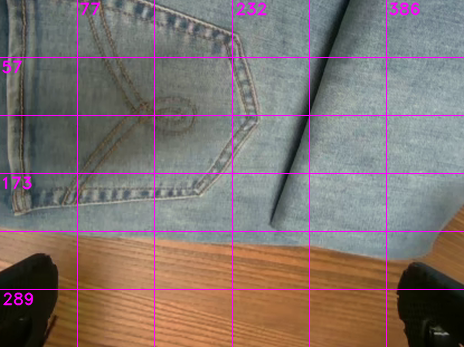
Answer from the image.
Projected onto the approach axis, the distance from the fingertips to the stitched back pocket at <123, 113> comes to 13.2 centimetres.
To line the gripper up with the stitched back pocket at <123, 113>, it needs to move 6.3 centimetres to the left.
